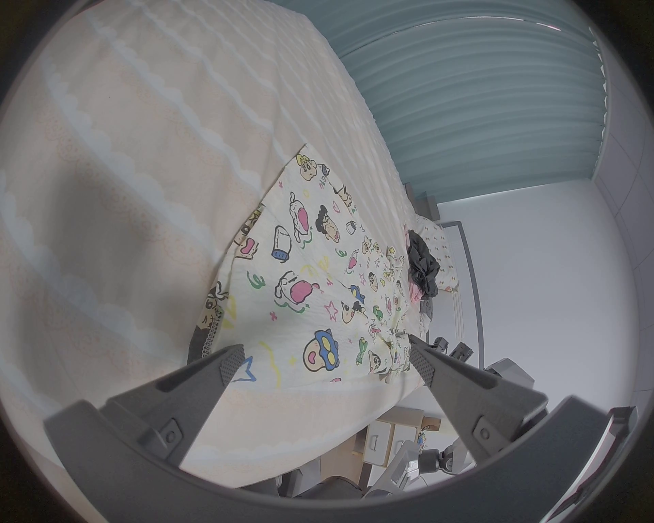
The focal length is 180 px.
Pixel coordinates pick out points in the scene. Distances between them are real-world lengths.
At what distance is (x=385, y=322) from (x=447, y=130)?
1.537m

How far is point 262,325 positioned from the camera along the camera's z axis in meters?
0.117

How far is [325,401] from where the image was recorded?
194 millimetres

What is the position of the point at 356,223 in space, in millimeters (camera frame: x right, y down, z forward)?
(57, -73, 339)

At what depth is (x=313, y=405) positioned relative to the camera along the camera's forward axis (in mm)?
174

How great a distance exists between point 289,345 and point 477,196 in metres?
2.288

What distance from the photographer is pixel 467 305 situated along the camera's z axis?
1179 millimetres

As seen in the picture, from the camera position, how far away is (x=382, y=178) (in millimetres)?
654

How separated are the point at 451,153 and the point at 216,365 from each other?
1853mm

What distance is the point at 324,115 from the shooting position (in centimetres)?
32.1

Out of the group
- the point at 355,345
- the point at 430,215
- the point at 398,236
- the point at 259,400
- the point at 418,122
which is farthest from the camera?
the point at 430,215

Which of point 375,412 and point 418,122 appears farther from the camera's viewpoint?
point 418,122

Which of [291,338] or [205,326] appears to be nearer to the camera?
[205,326]

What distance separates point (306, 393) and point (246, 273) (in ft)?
0.494

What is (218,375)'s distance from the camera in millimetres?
64

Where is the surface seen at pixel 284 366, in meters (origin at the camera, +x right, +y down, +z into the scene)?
(-0.031, 0.078, 0.117)

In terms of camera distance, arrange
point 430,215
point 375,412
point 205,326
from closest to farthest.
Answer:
point 205,326 → point 375,412 → point 430,215

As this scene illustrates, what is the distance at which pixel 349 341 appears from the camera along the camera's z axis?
8.65 inches

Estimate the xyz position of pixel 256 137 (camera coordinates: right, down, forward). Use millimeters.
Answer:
(-79, -139, 165)

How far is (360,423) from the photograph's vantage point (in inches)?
10.56

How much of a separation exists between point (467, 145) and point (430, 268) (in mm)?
1201

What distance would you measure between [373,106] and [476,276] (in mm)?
1581
